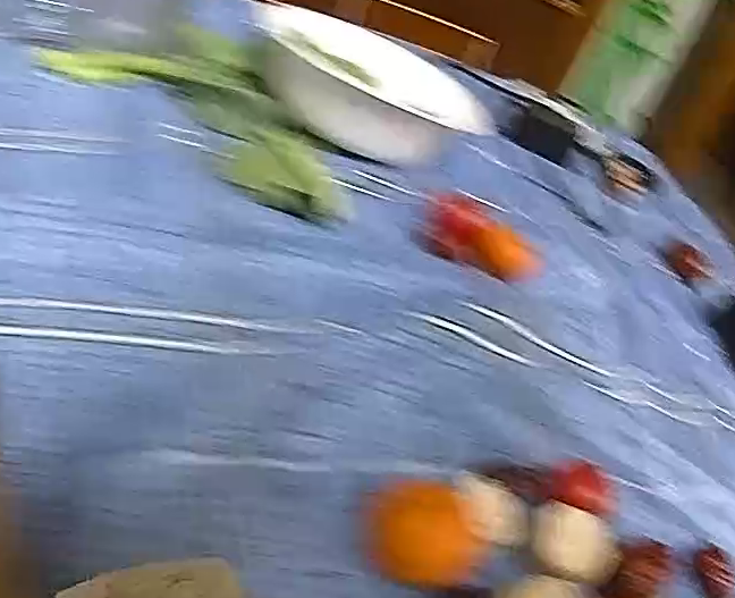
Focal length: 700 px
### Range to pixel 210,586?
~4.2 inches.

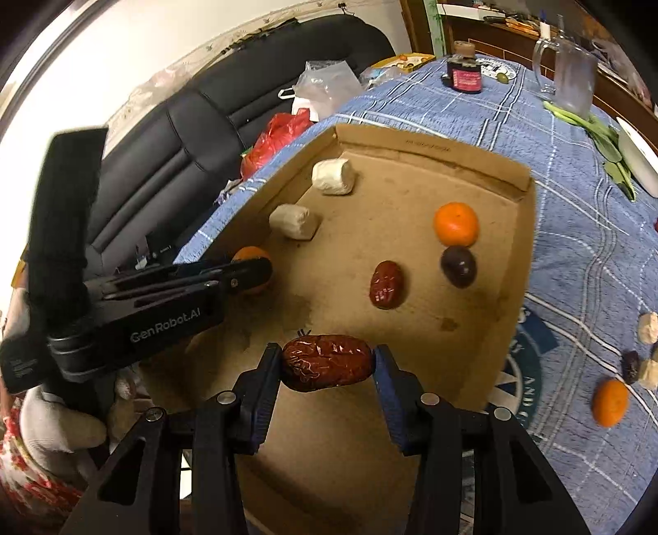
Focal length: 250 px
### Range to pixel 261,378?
~3.5 inches.

